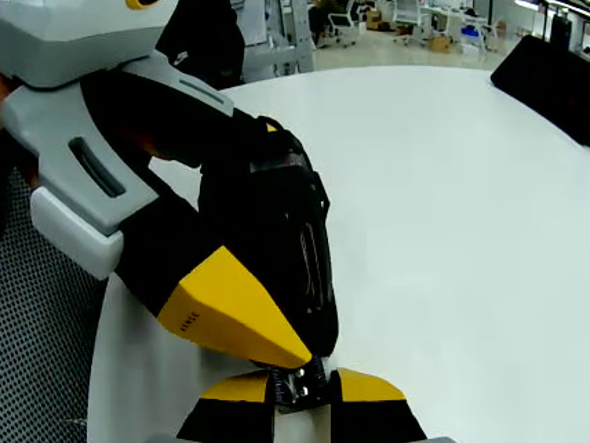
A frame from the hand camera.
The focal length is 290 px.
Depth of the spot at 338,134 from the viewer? Depth: 26.0 centimetres.
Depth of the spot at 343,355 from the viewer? Depth: 12.8 centimetres.
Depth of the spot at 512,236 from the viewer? Depth: 15.7 centimetres.
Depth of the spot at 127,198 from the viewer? Depth: 7.5 centimetres.
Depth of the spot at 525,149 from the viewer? Depth: 22.1 centimetres.
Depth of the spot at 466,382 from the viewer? Depth: 10.5 centimetres.
